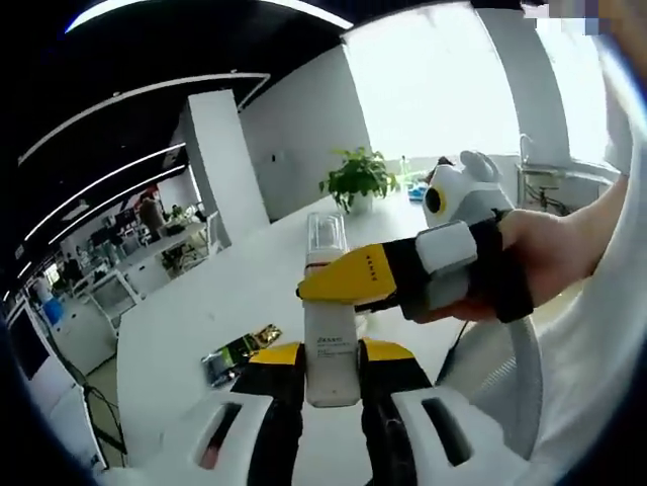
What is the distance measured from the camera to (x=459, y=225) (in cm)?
10.4

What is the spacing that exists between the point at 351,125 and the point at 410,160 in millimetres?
877

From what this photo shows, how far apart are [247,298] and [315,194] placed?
108.67 inches

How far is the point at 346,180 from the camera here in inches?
40.95

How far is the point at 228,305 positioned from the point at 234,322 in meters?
0.102

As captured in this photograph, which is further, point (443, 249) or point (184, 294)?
point (184, 294)

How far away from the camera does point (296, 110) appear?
2.737m

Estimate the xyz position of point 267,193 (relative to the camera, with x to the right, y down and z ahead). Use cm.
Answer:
(-114.1, -92.5, 387.0)

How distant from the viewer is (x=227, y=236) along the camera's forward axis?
2.774 meters

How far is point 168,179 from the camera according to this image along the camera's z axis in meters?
4.335

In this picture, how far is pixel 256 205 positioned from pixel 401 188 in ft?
7.510

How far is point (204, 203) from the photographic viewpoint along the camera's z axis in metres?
2.801

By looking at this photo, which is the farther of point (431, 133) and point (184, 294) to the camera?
point (431, 133)

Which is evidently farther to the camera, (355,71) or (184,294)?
(355,71)

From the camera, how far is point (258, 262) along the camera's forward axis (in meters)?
0.869

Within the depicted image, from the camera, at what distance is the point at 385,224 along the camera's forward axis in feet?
2.968

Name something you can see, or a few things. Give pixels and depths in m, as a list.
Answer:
- white table (212,304): 0.638 m
- white pump bottle (329,329): 0.108 m

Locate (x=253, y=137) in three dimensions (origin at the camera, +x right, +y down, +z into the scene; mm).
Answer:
(-1394, -1974, 3489)
